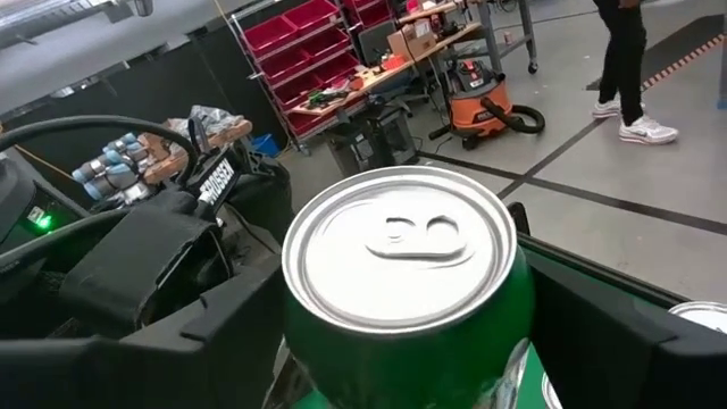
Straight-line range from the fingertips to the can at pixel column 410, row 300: 3.1 centimeters.
